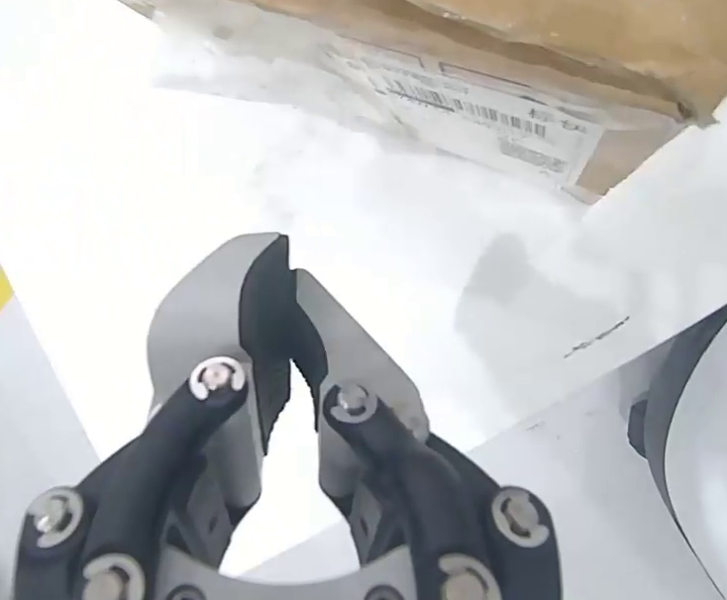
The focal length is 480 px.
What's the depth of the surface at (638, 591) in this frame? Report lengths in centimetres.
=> Somewhere near 83.1 cm.
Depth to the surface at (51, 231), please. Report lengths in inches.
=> The camera is 14.6 in from the surface at (51, 231).
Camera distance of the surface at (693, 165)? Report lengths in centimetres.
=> The surface at (693, 165) sits about 24.6 cm away.
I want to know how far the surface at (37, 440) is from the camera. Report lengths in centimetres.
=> Maybe 123.0 cm.
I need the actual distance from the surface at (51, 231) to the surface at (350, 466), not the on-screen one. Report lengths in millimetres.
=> Just about 400 mm.
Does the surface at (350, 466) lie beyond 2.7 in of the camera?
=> yes
